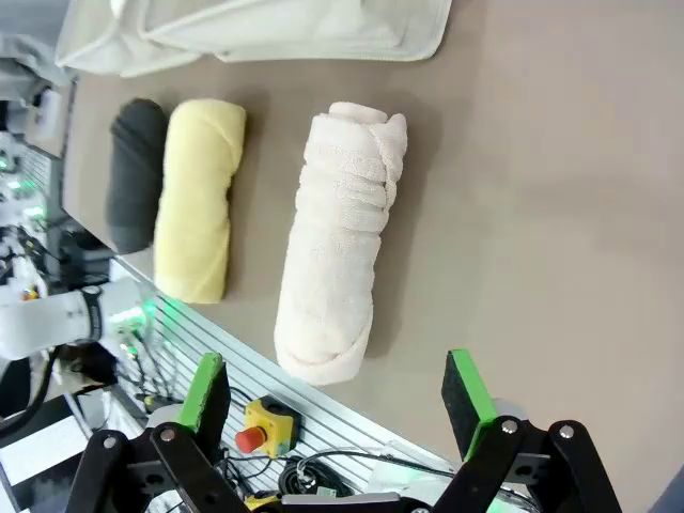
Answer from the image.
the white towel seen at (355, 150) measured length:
0.210 m
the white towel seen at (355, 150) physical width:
0.066 m
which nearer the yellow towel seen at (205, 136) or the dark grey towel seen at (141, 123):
the yellow towel
